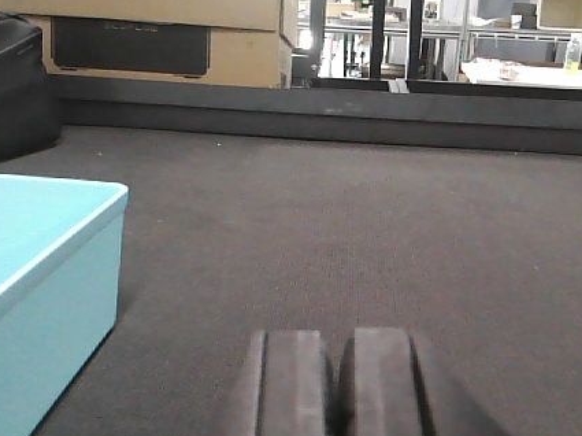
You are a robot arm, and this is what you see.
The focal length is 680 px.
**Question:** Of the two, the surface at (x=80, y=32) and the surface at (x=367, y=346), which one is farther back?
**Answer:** The surface at (x=80, y=32)

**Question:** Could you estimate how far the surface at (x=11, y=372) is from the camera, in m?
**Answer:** 0.351m

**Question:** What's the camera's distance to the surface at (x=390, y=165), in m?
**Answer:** 0.968m

